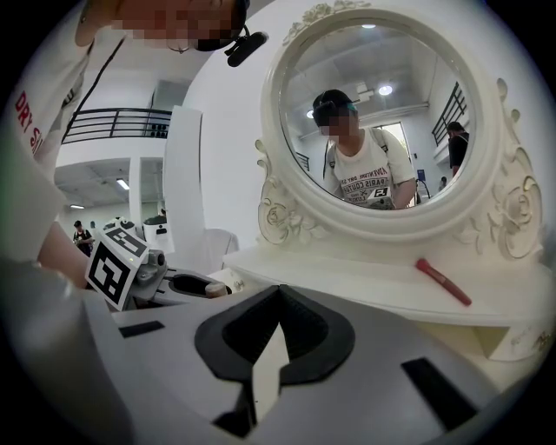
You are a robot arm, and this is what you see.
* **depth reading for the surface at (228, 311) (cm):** 5.9
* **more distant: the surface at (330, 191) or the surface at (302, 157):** surface at (302, 157)
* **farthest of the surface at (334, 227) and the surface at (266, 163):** surface at (266, 163)
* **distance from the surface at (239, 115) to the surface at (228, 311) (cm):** 63.6
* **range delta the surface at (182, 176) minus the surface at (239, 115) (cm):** 35.9
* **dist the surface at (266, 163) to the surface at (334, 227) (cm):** 24.4
